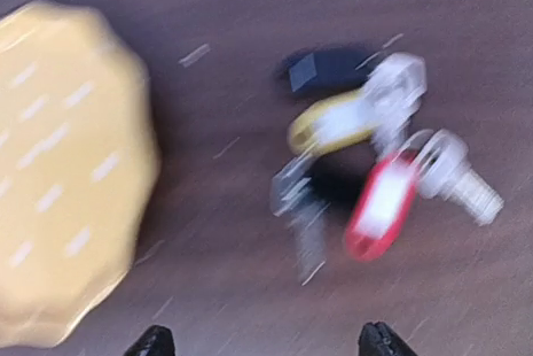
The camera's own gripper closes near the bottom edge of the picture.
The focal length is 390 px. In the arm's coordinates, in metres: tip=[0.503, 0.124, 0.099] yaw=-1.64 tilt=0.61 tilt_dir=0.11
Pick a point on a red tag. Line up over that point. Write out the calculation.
Red tag: pixel (383, 207)
Spot straight below the gripper: (288, 284)
Offset right in the image ~ 0.047 m
Offset up in the image ~ 0.036 m
Image right, in the arm's axes = (cos(yaw), sin(yaw)) = (cos(-1.64), sin(-1.64)) = (-0.069, -0.998)
Image up, in the arm's axes = (-sin(yaw), cos(yaw)) = (0.998, -0.069)
Move = offset right * image right + offset up * image up = 0.047 * (-0.069, -0.998) + 0.036 * (0.998, -0.069) = (0.033, -0.049) m
New position = tip + move = (0.503, 0.124) + (0.033, -0.049) = (0.536, 0.075) m
Length of the move = sqrt(0.033**2 + (-0.049)**2) = 0.059 m
Lined up before the move (within 0.02 m)? 0.059 >= 0.02, so no
